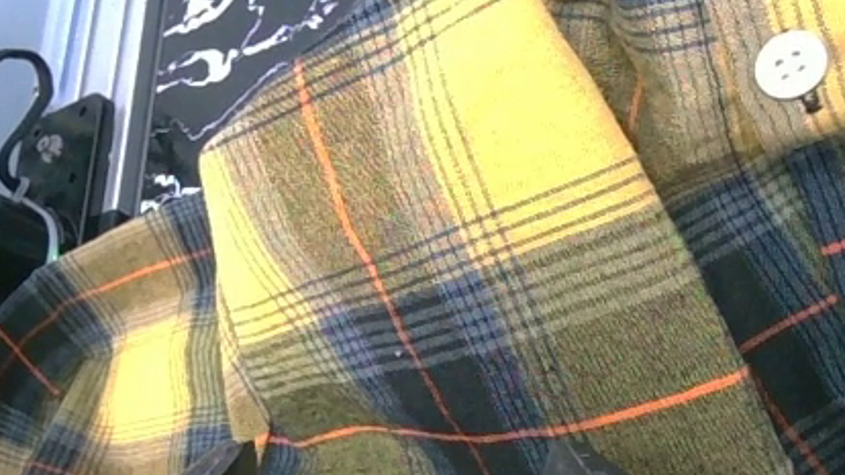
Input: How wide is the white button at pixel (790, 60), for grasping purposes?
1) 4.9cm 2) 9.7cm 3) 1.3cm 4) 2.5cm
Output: 3
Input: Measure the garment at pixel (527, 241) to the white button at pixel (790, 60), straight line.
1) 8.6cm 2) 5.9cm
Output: 2
